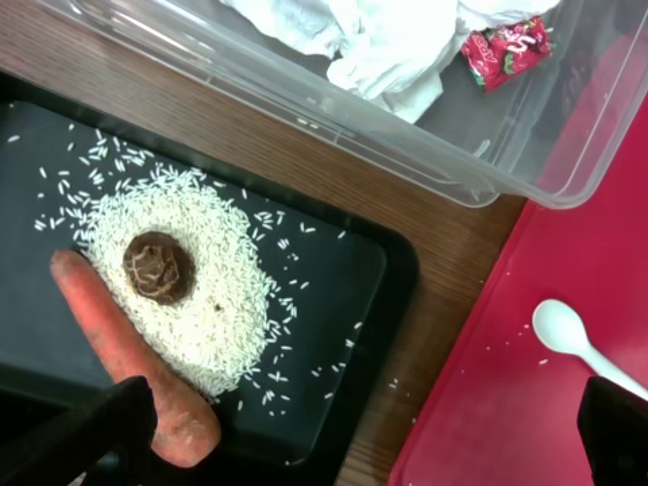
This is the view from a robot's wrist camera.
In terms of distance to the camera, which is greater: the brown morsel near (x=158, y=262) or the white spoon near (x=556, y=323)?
The white spoon.
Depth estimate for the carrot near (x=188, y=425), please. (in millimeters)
250mm.
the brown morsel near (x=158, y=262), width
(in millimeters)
43mm.
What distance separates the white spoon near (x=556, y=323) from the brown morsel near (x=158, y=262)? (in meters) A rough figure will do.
0.27m.
